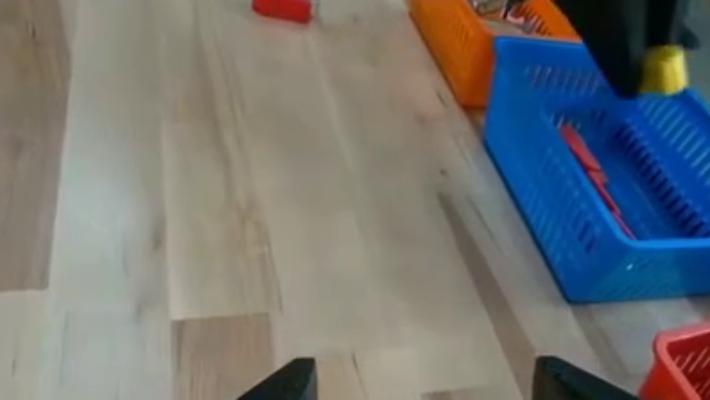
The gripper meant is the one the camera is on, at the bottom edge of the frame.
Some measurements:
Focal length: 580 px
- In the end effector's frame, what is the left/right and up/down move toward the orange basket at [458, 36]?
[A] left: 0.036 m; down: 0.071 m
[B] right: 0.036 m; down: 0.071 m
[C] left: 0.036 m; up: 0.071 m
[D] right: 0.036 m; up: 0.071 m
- D
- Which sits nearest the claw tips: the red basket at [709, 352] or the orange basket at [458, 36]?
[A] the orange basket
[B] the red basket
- B
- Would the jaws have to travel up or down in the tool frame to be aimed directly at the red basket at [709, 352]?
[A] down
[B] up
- A
